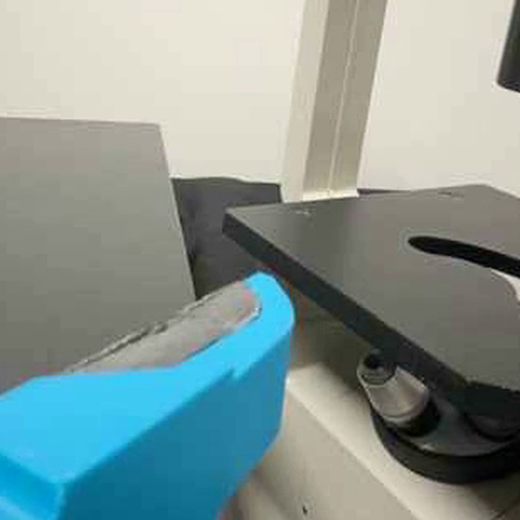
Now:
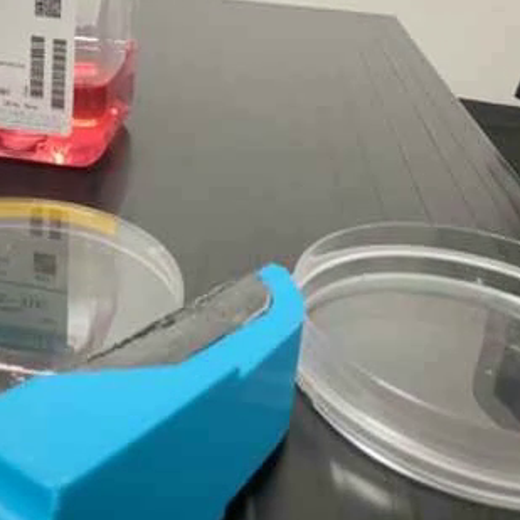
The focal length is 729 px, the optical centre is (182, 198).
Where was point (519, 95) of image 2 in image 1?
[225, 232]
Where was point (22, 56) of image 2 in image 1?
out of view
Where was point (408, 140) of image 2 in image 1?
[103, 297]
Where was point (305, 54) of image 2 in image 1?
[37, 186]
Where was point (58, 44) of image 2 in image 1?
out of view
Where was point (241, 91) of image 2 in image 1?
out of view
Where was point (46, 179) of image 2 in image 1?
out of view
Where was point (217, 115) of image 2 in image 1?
out of view
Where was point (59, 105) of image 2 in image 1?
out of view
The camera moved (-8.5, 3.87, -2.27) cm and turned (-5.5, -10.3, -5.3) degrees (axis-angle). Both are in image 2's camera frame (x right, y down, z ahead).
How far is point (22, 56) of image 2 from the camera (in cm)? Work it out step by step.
Same point in image 1: out of view, so can't triangulate
Depth ≈ 26.3 cm
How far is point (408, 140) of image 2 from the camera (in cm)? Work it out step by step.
Same point in image 1: (103, 297)
Lens distortion: small
Corrected for the turn = (103, 297) rotated by (5.5, 10.3, 5.3) degrees = (229, 225)
Parallax in x = 229 - 408 = -179 px
Pixels from centre = 229 - 182 = 47 px
Depth = (focal length × move right - pixels from centre × move ahead) / parallax = (729 × (-8.5) - 47 × (-2.27)) / (-179) = (-6196.5 - (-106.69)) / (-179) = -6089.81 / (-179) = 34.0 cm
